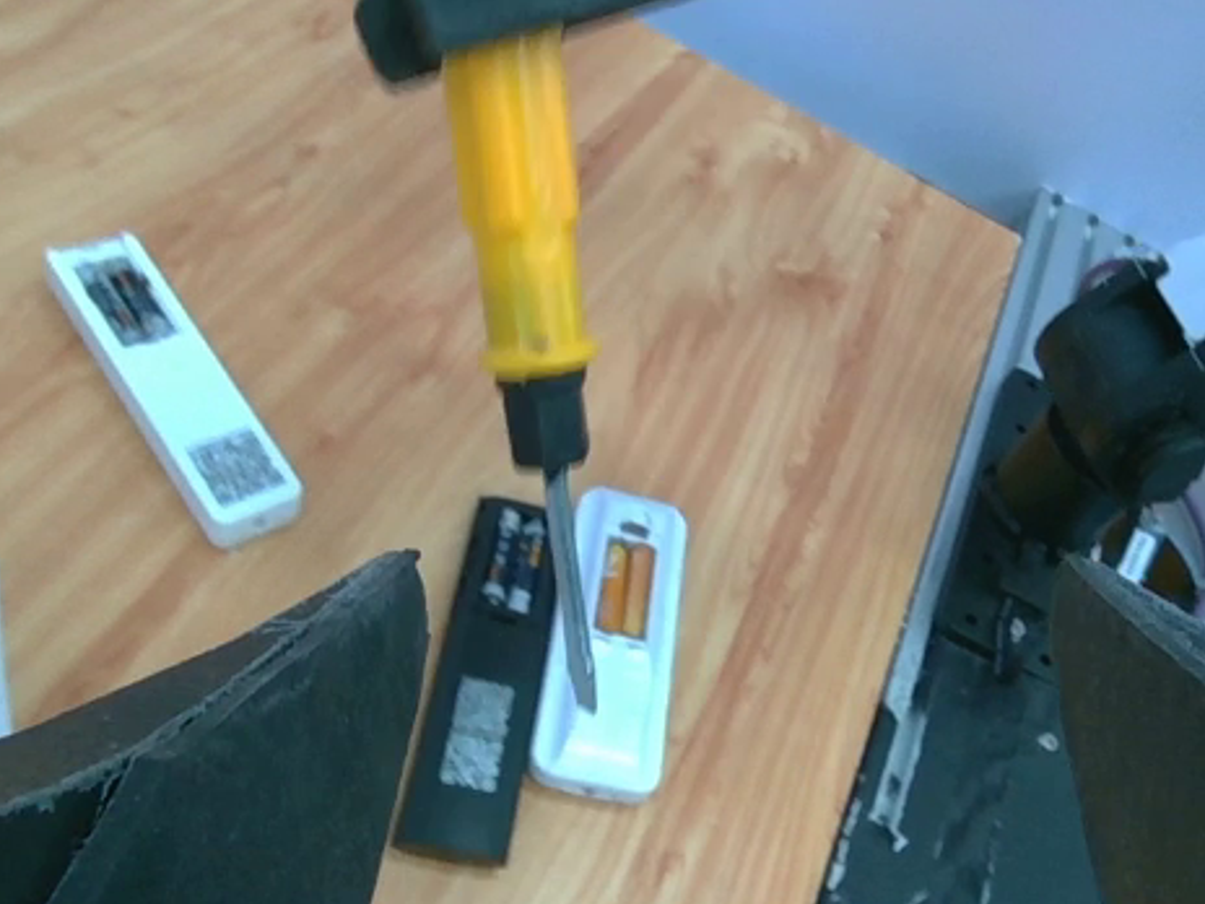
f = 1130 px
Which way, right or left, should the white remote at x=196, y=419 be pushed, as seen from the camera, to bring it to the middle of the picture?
Right.
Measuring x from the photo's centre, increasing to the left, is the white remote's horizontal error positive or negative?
Positive.
